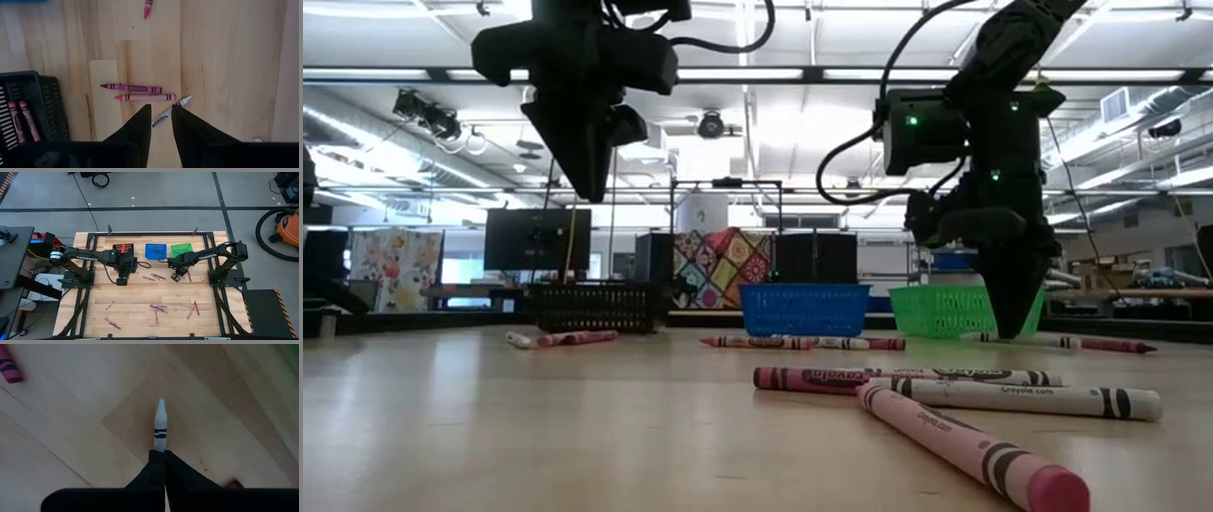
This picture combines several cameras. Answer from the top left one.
Operator: Which way and how far, on each of its three axes, should the hand travel to reach the black basket at column 28, row 112? Round it.
Robot: 20 centimetres to the left, then 7 centimetres down, then 11 centimetres forward
